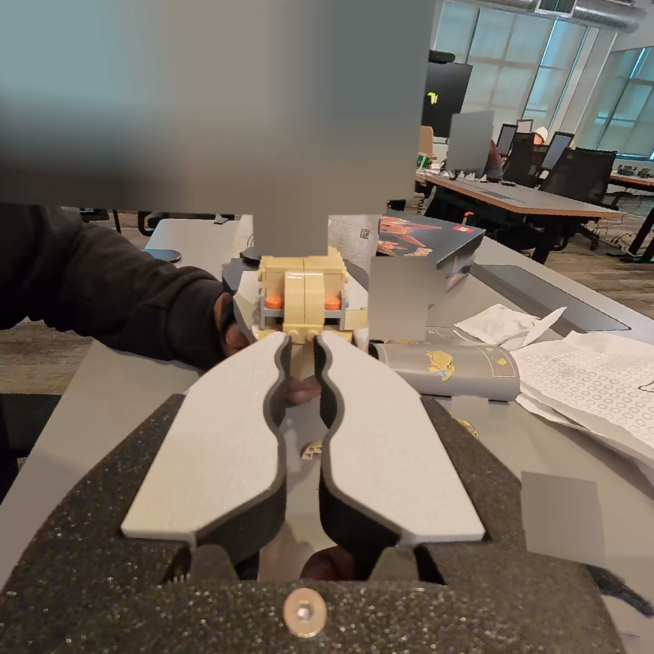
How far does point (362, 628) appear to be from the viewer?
0.045 m

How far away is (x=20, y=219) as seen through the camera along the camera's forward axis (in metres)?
0.298

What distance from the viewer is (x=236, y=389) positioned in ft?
0.307

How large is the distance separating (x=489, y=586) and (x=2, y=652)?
2.75 inches

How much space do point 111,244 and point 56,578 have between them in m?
0.370

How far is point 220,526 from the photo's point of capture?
0.196 ft

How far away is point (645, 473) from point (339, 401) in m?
0.325

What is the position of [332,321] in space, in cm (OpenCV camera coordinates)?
(0.2, -0.1, 16.5)

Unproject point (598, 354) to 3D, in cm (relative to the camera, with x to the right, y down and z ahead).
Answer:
(29.1, 3.4, 41.3)

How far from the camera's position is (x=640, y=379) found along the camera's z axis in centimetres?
35.1

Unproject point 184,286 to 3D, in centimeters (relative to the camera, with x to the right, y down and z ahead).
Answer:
(-13.8, -3.6, 34.2)

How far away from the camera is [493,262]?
0.753m

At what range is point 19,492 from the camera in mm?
209

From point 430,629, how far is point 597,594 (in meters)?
0.030

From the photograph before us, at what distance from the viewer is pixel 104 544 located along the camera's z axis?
5.5 cm

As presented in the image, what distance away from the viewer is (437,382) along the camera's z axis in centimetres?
32.9
